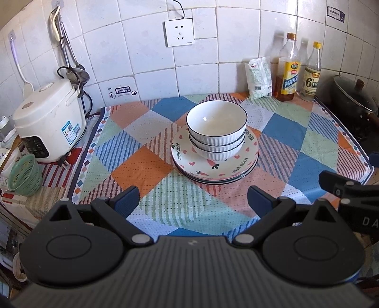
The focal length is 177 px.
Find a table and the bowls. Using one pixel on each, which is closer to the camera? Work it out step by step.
Table: pixel (284, 133), depth ≈ 47.6 cm
Bowls: pixel (216, 130), depth ≈ 36.6 cm
Comparison: 36.6 < 47.6
Closer: bowls
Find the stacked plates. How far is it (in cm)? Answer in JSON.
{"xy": [214, 165], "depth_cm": 38.9}
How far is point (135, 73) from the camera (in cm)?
57.7
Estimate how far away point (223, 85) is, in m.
0.634
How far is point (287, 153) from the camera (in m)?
0.421
